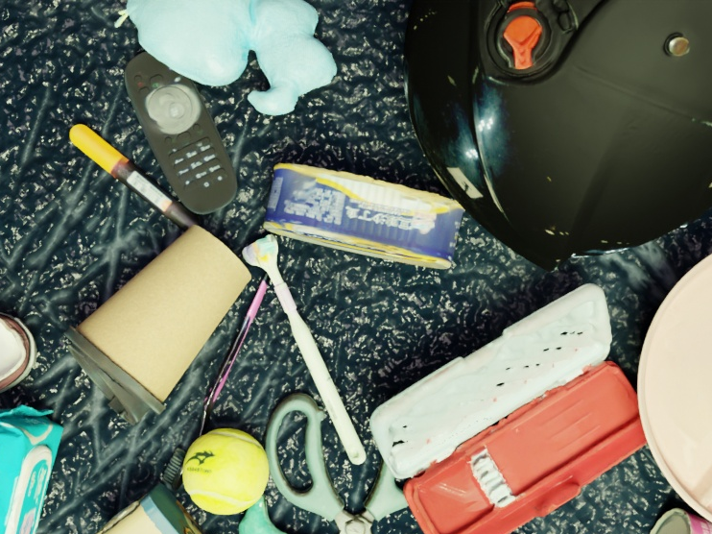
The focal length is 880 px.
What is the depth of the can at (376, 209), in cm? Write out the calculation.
Edges: (268, 195), (456, 237)
Physical span across the view ≈ 14.6 cm
Apparent span = √((456 − 268)² + (237 − 195)²) = 193 px
Distance from the camera = focal length × physical span / apparent span = 880 × 14.6 / 193 = 66.6 cm
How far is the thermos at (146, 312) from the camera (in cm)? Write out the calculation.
Edges: (98, 387), (243, 262)
Physical span across the view ≈ 14.3 cm
Apparent span = √((243 − 98)² + (387 − 262)²) = 191 px
Distance from the camera = focal length × physical span / apparent span = 880 × 14.3 / 191 = 65.9 cm
